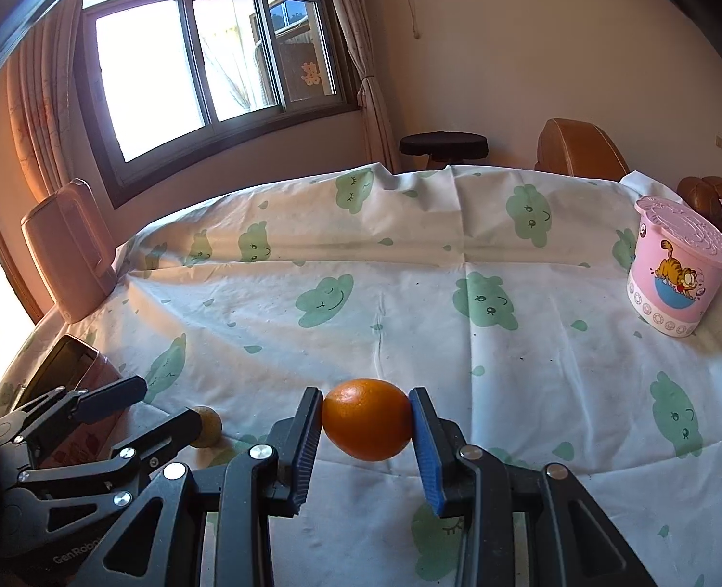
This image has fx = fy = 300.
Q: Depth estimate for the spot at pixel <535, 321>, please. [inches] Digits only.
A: 7.0
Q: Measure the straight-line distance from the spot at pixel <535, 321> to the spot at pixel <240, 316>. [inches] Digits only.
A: 9.1
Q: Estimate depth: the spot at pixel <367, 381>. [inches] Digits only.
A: 4.4
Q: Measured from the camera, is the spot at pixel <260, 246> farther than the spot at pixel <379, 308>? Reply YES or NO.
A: YES
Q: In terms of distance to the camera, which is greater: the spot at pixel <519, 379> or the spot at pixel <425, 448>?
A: spot at pixel <519, 379>
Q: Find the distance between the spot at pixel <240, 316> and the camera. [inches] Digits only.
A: 9.5
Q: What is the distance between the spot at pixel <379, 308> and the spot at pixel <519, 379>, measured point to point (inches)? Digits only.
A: 4.4
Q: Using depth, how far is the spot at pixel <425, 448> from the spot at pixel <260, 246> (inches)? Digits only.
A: 11.1
